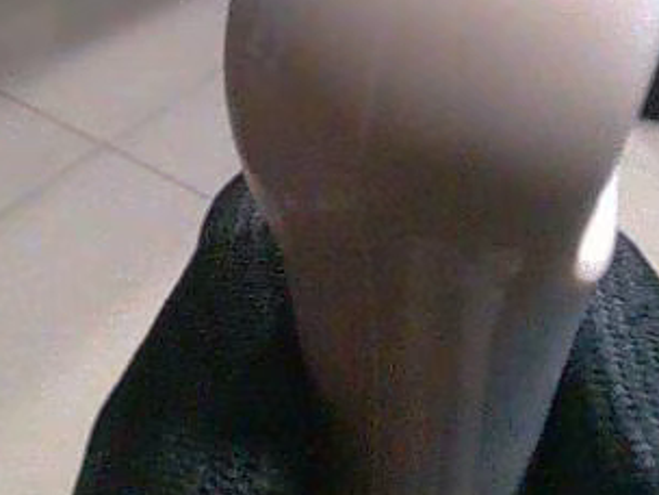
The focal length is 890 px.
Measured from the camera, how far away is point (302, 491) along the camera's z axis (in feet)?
0.204

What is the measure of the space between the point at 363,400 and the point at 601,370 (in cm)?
1.7

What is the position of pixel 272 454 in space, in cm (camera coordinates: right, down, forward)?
(-0.4, 1.4, 6.1)

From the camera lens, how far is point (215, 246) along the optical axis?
0.228 feet

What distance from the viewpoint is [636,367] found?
6.3 cm

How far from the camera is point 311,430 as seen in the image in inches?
2.61

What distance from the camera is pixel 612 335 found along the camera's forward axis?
0.065m

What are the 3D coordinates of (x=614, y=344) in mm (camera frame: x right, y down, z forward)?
(20, 7, 64)

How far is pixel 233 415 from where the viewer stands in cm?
6.1

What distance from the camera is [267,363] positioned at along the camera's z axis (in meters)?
0.063

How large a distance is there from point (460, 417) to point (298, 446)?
0.45 inches

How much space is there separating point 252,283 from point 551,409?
24 millimetres

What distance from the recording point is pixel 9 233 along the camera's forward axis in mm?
1016

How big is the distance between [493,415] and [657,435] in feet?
0.035
